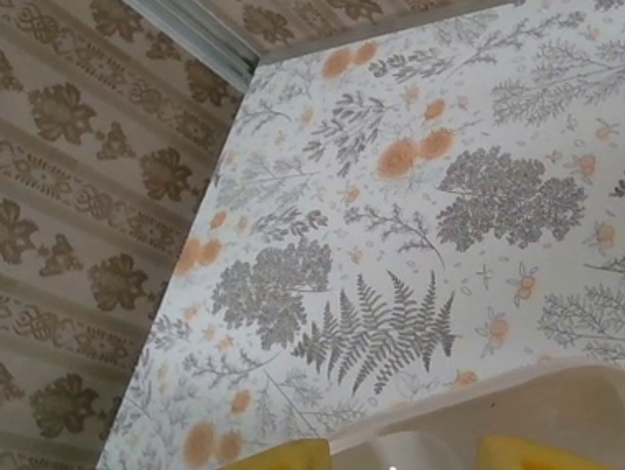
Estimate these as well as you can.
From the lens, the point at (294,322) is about 0.57 m away.
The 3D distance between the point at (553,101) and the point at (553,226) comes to 0.11 m.
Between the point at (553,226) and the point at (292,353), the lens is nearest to the point at (553,226).
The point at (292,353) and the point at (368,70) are 0.30 m apart.
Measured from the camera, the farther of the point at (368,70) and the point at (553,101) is the point at (368,70).
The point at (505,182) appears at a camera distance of 0.48 m.
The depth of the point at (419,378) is 0.46 m.
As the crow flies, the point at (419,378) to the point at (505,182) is 0.16 m.
